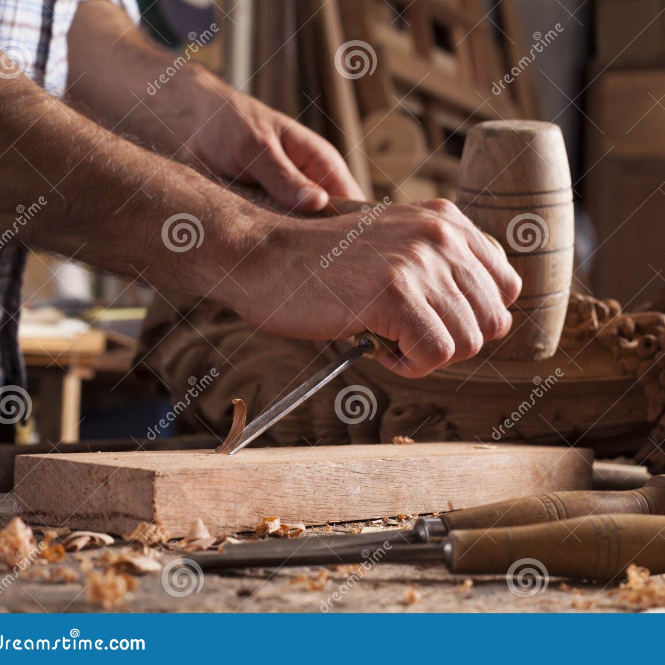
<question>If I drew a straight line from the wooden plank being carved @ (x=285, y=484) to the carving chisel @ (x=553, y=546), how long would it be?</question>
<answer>around 13.2 cm</answer>
